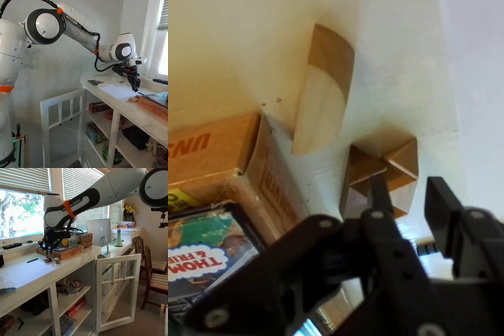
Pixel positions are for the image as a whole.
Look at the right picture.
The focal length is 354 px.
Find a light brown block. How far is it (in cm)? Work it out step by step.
Position in the image: (323, 94)
Edge pixels: (313, 151), (336, 33)
Apparent size = sqrt((336 - 313)**2 + (151 - 33)**2) = 120 px
Real size ~ 6.3 cm
Depth = focal length * real size / apparent size = 354 * 6.3 / 120 = 18.6 cm
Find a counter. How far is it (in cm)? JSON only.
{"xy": [400, 94], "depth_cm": 20.0}
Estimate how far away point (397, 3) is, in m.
0.168
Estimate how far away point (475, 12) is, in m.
0.172
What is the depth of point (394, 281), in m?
0.086
